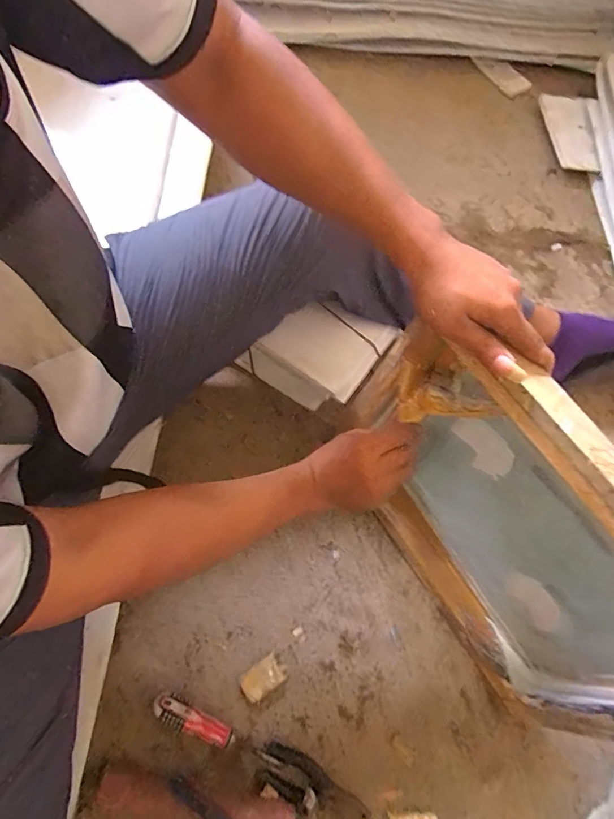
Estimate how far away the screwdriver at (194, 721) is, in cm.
56.4
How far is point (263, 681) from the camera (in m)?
0.60
